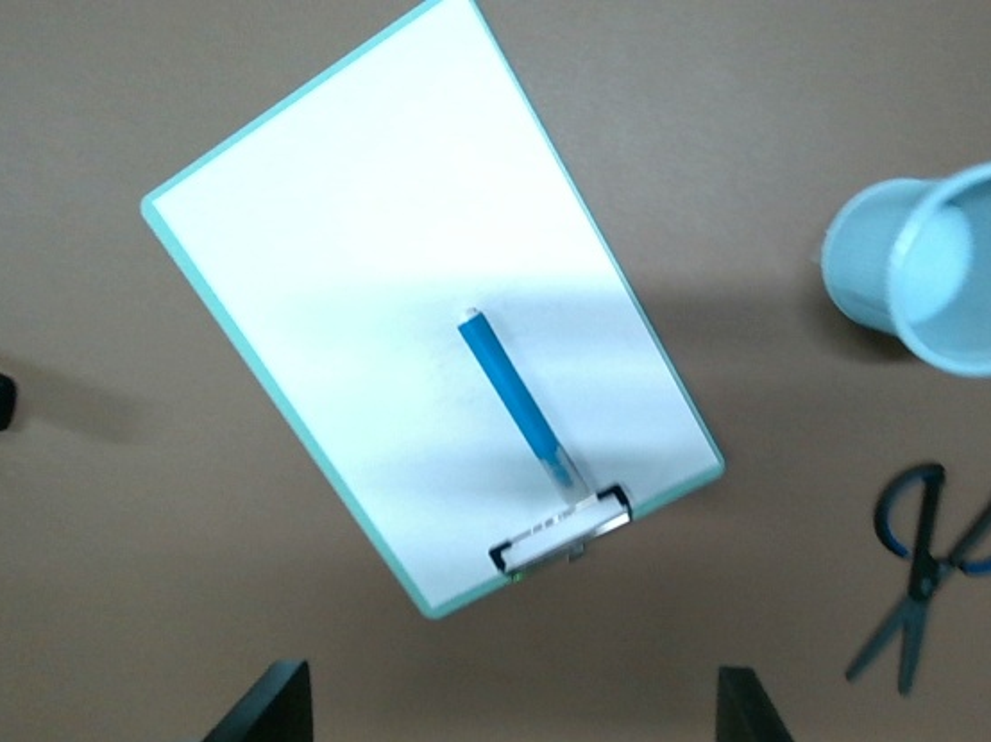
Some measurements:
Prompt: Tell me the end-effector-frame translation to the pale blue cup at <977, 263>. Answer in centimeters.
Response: 24 centimeters right, 13 centimeters up and 22 centimeters forward

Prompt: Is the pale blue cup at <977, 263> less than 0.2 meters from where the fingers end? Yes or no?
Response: no

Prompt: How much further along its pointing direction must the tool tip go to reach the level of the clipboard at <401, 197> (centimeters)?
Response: 25 centimeters

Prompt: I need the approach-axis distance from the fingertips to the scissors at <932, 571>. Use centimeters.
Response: 27 centimeters

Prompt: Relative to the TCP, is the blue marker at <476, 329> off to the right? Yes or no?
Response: no

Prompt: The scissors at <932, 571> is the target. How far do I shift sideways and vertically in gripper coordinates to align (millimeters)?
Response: 247 millimeters right and 61 millimeters down

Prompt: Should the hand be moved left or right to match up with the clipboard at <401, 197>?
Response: left

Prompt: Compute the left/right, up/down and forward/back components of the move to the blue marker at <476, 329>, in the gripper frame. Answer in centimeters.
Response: 4 centimeters left, 9 centimeters up and 24 centimeters forward

